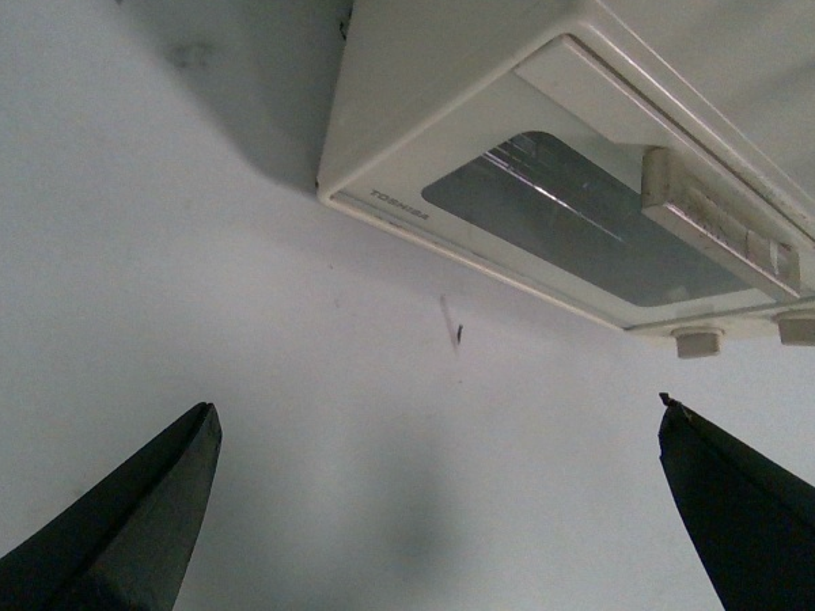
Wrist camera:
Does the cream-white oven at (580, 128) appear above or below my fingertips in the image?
above
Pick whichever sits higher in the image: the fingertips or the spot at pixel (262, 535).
the fingertips
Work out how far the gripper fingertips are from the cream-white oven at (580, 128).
15.5 centimeters
